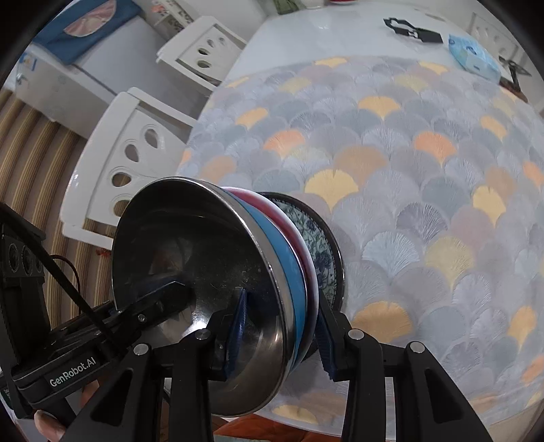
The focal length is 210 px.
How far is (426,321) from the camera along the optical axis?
14.2 centimetres

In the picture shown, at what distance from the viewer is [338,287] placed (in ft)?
0.525

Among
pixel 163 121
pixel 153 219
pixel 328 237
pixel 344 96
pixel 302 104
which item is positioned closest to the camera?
pixel 153 219

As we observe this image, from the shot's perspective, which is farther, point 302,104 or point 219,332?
point 302,104

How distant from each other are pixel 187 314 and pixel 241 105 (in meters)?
0.331

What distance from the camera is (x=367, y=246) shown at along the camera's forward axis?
18.1 centimetres

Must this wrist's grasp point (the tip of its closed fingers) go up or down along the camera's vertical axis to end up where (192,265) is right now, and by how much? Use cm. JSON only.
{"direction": "up", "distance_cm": 1.9}

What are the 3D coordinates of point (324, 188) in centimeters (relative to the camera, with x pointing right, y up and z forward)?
(5.4, 5.5, 21.1)

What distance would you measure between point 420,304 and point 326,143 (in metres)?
0.201

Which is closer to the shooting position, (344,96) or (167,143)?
(344,96)

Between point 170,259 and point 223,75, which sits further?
point 223,75

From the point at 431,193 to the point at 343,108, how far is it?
15.5cm

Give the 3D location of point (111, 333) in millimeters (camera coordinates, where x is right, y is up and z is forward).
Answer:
(-85, -48, 77)

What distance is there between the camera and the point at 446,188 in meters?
0.158

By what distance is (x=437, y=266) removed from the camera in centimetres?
14.9

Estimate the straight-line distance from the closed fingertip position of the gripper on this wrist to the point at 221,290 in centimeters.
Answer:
3.8

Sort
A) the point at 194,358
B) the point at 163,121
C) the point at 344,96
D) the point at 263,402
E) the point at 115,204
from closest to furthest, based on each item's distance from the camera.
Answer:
the point at 194,358 < the point at 263,402 < the point at 344,96 < the point at 115,204 < the point at 163,121

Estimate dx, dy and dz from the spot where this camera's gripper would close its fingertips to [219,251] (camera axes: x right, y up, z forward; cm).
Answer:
(-3.7, 3.0, 0.6)

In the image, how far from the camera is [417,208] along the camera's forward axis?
6.63 inches

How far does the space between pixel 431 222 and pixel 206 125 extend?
371 millimetres

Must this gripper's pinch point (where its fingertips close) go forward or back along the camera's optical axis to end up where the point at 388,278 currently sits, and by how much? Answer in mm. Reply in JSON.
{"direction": "forward", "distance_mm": 38}

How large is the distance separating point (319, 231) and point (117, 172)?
418 mm

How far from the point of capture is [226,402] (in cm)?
9.1

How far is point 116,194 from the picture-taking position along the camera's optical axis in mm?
335

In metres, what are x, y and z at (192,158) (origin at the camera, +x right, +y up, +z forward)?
(-0.131, 0.135, 0.306)

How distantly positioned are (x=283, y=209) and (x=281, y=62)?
1.227ft

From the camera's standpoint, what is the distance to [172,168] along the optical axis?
0.428 meters
